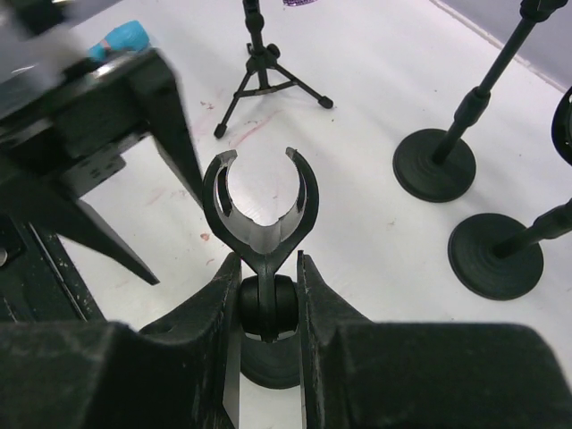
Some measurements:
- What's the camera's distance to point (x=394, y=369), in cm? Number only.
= 3.3
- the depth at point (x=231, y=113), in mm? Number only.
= 537
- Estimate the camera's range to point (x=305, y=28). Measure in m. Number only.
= 0.596
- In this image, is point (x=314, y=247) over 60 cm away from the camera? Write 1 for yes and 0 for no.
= 0
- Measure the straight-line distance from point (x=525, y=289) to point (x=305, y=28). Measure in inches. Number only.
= 20.2
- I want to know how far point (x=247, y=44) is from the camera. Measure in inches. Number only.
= 22.4
